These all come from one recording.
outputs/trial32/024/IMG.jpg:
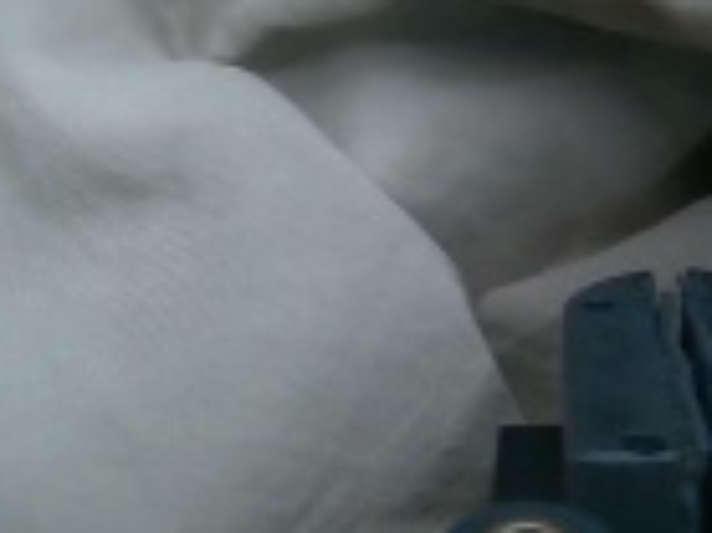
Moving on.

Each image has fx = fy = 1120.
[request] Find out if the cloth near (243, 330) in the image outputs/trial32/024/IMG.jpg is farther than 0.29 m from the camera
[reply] No.
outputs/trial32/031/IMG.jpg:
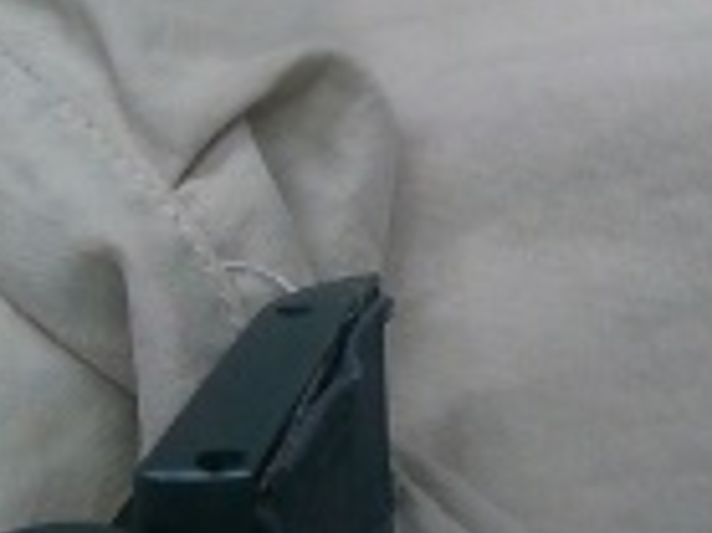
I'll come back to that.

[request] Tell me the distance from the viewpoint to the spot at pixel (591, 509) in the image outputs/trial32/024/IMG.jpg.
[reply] Estimated at 0.079 m.
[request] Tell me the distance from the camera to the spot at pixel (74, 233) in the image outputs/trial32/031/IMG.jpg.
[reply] Maybe 0.106 m.
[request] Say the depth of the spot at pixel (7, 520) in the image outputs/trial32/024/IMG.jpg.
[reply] Looks like 0.123 m.
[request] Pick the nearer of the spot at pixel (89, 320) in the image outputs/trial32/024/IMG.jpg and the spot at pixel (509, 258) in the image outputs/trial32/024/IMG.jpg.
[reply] The closer one is the spot at pixel (89, 320) in the image outputs/trial32/024/IMG.jpg.
